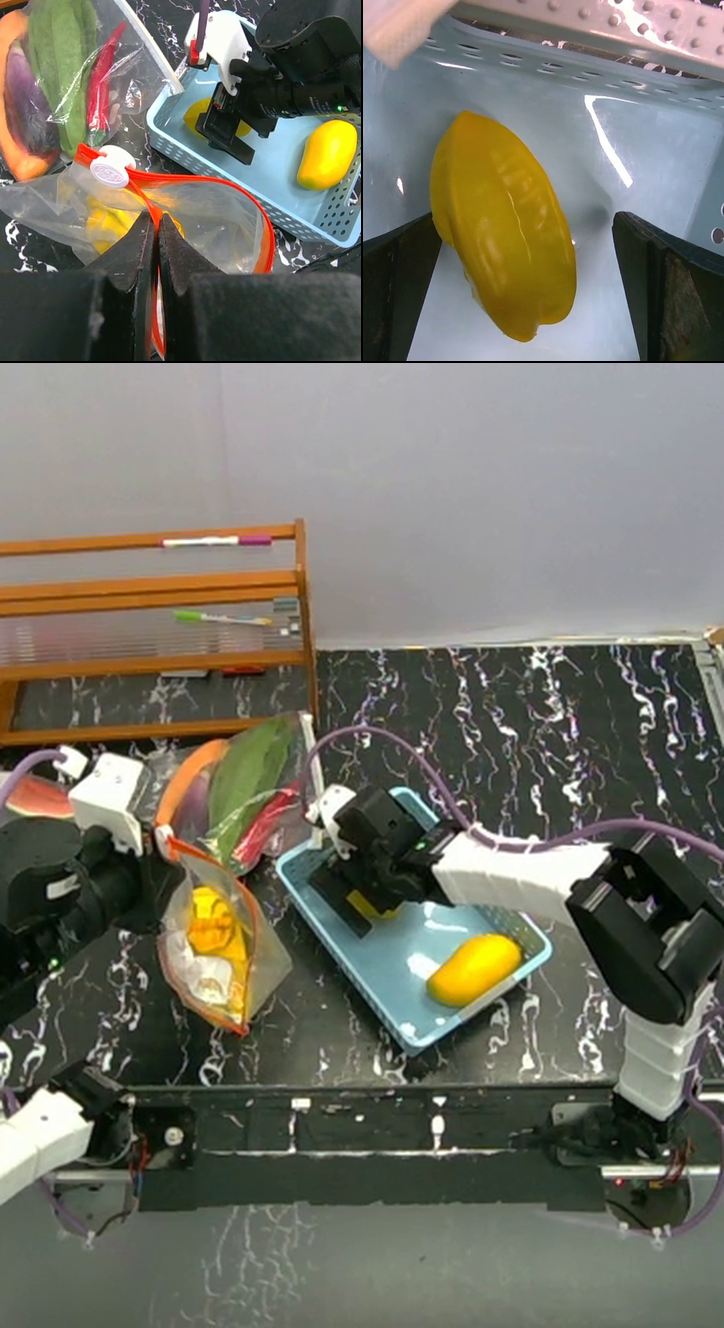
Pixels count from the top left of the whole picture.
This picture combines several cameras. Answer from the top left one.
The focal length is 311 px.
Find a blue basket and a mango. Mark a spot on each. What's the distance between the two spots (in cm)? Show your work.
Blue basket: at (356, 215), depth ≈ 38.0 cm
Mango: at (327, 152), depth ≈ 42.7 cm
Offset across the image ≈ 8.2 cm
Depth offset = 42.7 - 38.0 = 4.7 cm
Total distance = sqrt(offset across the image^2 + depth offset^2) = sqrt(8.2^2 + 4.7^2) = 9.5 cm
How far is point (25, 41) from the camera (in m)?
0.416
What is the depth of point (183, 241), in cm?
10.2
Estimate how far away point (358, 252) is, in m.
0.457
